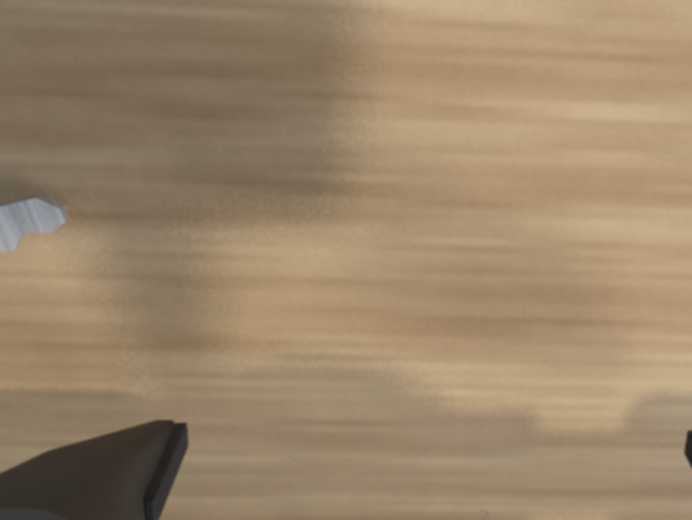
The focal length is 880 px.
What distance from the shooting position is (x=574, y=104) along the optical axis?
14.4 cm

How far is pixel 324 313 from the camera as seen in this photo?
6.25 inches

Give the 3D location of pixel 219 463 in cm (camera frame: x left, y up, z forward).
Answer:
(2.4, -3.9, 17.0)

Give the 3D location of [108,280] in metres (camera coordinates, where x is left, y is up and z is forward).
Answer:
(0.041, -0.004, 0.157)

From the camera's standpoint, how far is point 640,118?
0.476ft

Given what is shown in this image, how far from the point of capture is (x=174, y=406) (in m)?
0.166

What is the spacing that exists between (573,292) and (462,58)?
0.047m

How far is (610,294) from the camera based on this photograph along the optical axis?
157mm

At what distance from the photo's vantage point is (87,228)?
0.503 feet

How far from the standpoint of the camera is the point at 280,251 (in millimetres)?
154

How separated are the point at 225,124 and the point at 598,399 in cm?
8.5

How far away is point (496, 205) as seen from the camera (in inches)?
5.94

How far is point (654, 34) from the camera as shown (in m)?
0.140

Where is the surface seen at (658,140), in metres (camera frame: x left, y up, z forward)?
(-0.053, 0.020, 0.146)
